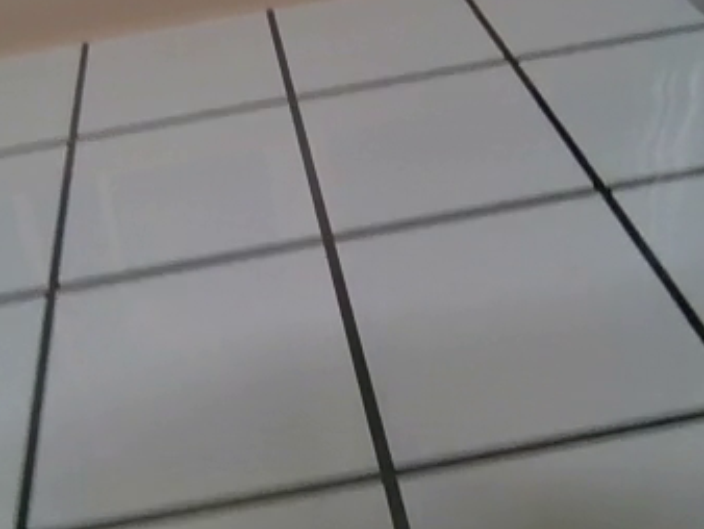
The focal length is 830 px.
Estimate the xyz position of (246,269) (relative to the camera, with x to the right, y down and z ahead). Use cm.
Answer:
(-3.7, 0.2, 28.5)

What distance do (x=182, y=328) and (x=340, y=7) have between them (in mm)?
234

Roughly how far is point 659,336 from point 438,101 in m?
0.151

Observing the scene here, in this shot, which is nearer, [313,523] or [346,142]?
[313,523]

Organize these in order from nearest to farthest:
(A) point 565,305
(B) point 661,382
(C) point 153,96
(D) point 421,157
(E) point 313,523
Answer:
(E) point 313,523 → (B) point 661,382 → (A) point 565,305 → (D) point 421,157 → (C) point 153,96

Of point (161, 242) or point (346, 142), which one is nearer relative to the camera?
point (161, 242)

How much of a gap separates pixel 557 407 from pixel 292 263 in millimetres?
102

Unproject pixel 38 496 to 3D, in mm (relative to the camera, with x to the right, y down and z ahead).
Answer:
(-87, 64, 220)

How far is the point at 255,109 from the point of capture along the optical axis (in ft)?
1.194

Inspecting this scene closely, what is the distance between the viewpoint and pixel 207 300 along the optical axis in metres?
0.275

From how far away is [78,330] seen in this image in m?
0.269

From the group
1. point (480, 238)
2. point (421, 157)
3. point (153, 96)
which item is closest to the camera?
point (480, 238)

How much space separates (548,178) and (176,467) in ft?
0.563

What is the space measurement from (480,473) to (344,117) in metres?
0.183

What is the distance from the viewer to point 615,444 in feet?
0.725

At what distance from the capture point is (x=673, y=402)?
0.230m

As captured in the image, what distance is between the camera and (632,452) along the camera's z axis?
0.717 feet

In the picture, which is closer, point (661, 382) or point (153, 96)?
point (661, 382)

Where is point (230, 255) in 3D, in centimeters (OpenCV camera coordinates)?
(-4.4, -0.3, 29.1)

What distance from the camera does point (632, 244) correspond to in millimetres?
278

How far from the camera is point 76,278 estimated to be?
0.945 ft

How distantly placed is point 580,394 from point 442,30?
0.228 metres

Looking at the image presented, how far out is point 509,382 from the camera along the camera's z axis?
0.239 m
